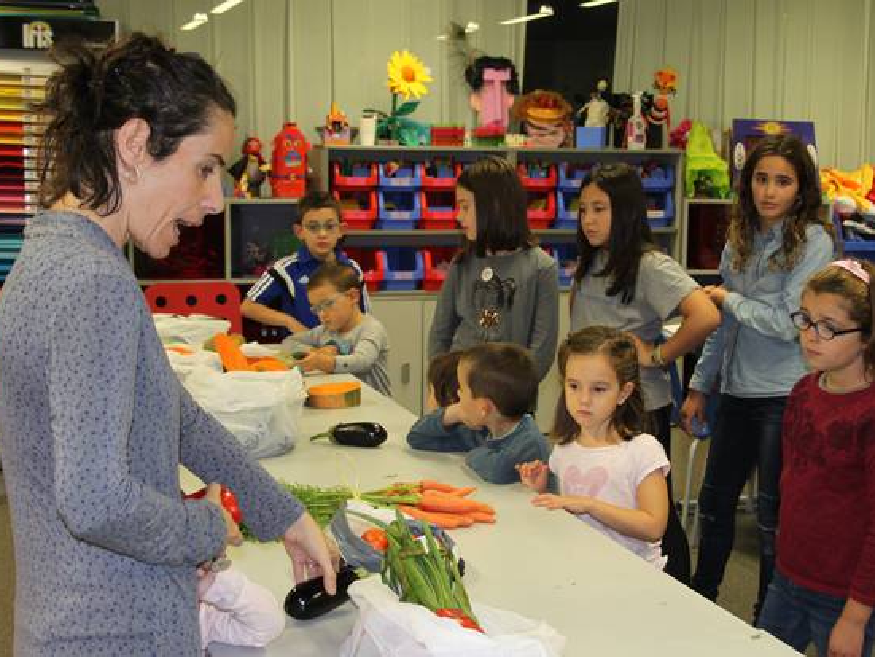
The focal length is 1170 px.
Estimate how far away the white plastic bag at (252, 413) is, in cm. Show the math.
Edges: (185, 386), (305, 386)
Physical span ≈ 25.8 cm
Span in pixels = 305 − 185 = 120 px
Distance from the camera = focal length × physical span ÷ span in pixels = 1170 × 25.8 ÷ 120 = 251.6 cm
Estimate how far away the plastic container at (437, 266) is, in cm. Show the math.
Edges: (434, 247), (434, 291)
Physical span ≈ 23.8 cm
Span in pixels = 291 − 247 = 44 px
Distance from the camera = focal length × physical span ÷ span in pixels = 1170 × 23.8 ÷ 44 = 632.9 cm
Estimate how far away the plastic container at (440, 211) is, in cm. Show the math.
Edges: (438, 189), (438, 229)
Physical span ≈ 21.7 cm
Span in pixels = 229 − 189 = 40 px
Distance from the camera = focal length × physical span ÷ span in pixels = 1170 × 21.7 ÷ 40 = 634.7 cm
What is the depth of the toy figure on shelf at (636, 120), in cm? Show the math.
Edges: (637, 91), (635, 149)
Physical span ≈ 32.3 cm
Span in pixels = √((637 − 635)² + (149 − 91)²) = 58 px
Distance from the camera = focal length × physical span ÷ span in pixels = 1170 × 32.3 ÷ 58 = 651.6 cm
